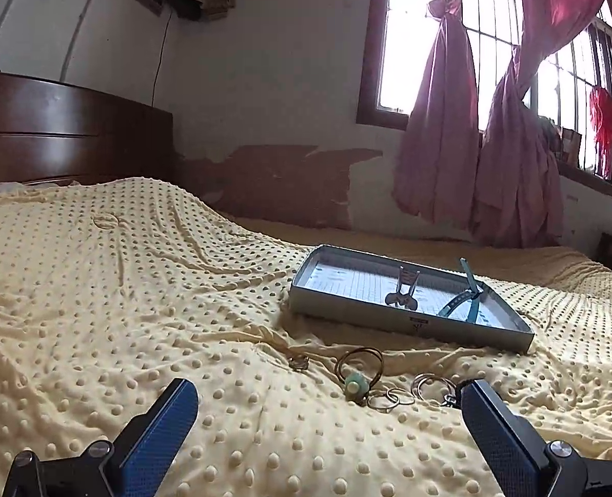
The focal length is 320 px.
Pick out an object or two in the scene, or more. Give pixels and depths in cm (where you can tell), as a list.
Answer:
- dark wooden headboard (38, 130)
- small ring (299, 362)
- brown bangle (361, 358)
- pale green bead (354, 385): 26.8 cm
- shallow grey tray (376, 317): 36.9 cm
- teal strap (466, 294): 37.5 cm

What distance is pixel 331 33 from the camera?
1231mm

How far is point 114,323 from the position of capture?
293 mm

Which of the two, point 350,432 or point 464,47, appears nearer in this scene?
point 350,432

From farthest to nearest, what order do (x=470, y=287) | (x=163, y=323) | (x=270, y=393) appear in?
(x=470, y=287), (x=163, y=323), (x=270, y=393)

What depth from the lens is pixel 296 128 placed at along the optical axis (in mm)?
1340

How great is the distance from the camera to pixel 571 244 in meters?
1.252

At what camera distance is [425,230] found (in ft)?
4.424

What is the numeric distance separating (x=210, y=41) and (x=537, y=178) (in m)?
1.701

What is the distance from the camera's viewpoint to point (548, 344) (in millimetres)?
363

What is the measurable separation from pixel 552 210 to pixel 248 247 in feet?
4.697

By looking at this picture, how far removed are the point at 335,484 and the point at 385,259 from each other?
48.9 cm

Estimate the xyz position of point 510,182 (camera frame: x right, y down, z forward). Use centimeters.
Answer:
(91.2, -33.5, 120.4)

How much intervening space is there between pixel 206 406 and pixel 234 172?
1.309 meters

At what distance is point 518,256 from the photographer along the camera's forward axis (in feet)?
3.706

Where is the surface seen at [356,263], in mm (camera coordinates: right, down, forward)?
(96, 29, 602)

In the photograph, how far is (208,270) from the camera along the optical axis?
19.83 inches

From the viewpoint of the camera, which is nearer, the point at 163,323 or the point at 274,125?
the point at 163,323
